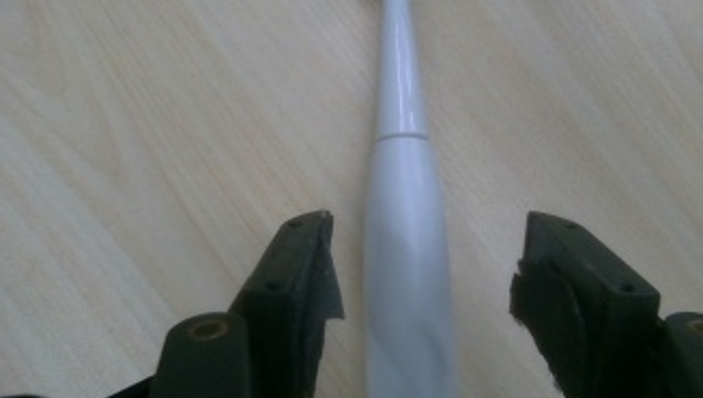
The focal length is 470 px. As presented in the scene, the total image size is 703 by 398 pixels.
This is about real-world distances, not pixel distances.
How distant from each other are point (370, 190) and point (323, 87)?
0.138 ft

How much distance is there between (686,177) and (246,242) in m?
0.151

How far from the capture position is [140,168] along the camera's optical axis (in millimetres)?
151

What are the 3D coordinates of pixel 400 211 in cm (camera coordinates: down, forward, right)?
(0.4, 13.0, 1.4)

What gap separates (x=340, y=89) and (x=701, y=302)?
0.463 feet

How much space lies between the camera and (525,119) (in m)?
0.156

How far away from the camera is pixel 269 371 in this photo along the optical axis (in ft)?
0.235

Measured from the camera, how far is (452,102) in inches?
6.15

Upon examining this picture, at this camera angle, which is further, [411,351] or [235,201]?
[235,201]

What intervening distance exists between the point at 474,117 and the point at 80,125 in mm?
126

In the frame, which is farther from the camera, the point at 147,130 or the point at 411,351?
the point at 147,130

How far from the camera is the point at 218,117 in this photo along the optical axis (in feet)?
0.505

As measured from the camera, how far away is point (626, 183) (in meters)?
0.153

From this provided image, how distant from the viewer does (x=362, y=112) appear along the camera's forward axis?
6.10 inches

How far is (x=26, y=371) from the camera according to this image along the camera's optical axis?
5.60 inches

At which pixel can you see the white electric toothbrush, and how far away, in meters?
(409, 313), 0.125 meters

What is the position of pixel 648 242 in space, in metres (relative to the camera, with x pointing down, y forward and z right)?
(0.015, 0.151, 0.101)

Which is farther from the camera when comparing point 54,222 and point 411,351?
point 54,222
